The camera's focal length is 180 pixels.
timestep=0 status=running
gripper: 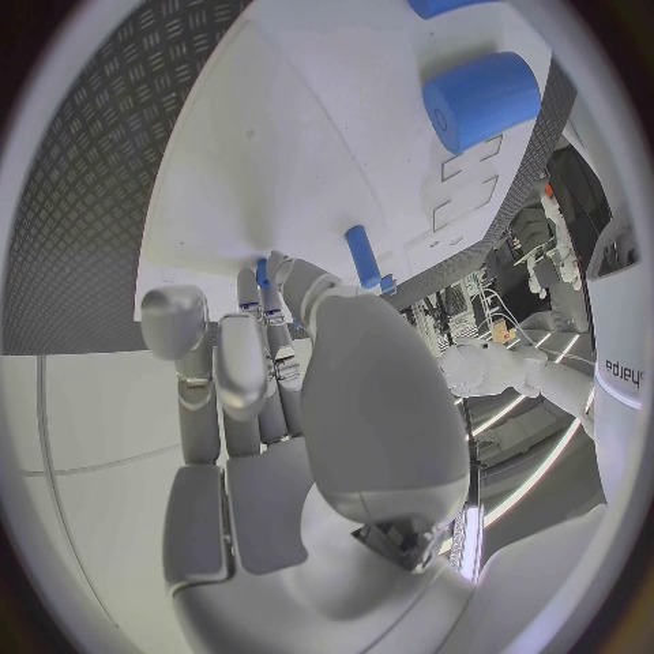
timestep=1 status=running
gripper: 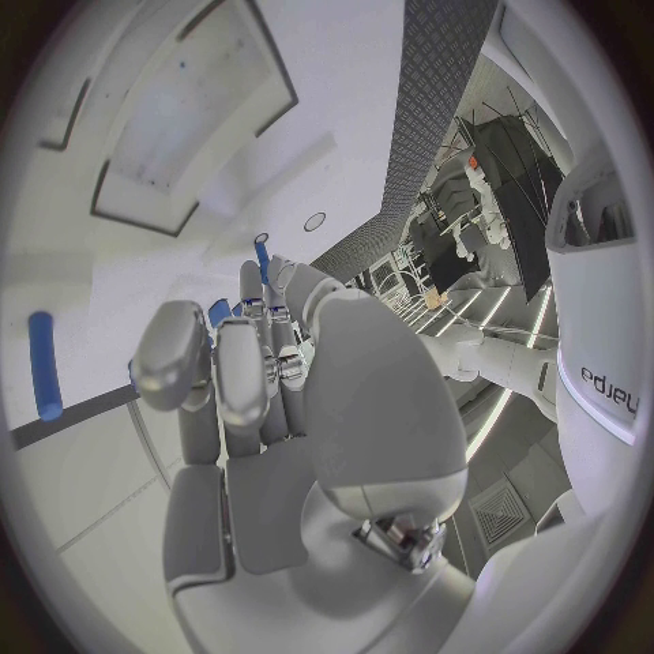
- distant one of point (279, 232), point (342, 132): point (279, 232)
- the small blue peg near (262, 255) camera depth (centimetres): 13.1
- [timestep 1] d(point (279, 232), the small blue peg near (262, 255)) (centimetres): 2.5
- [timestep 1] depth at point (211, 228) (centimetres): 9.1
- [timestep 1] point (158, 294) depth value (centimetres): 10.1
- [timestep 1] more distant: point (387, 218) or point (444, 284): point (444, 284)
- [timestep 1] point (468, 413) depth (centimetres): 245.0
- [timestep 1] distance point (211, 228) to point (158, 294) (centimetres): 6.2
